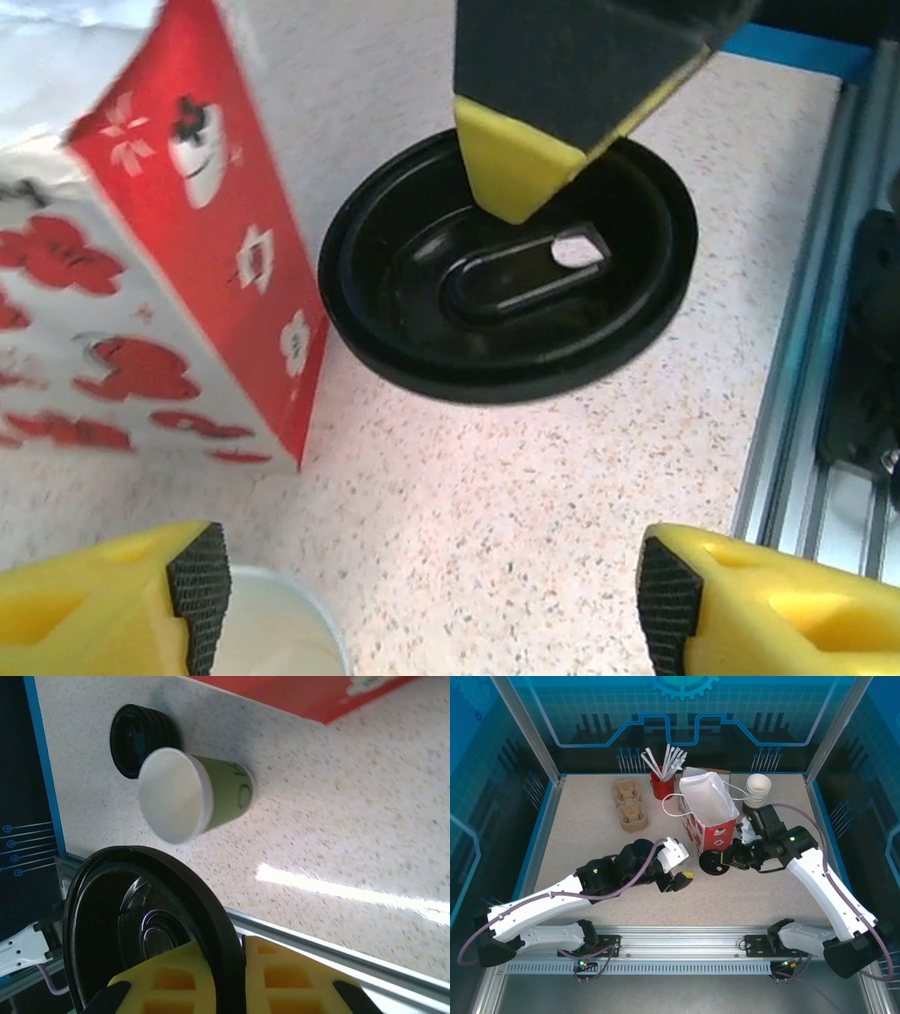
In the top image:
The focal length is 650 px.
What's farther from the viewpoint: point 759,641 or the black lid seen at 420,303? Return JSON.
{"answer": "black lid seen at 420,303"}
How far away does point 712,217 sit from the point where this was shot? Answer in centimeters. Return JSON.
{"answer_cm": 47.0}
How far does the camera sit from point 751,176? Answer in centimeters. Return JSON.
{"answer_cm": 48.9}
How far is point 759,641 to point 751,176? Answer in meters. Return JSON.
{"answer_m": 0.493}
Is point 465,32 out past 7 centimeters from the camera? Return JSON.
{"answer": true}
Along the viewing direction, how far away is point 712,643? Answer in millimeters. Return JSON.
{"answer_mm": 72}
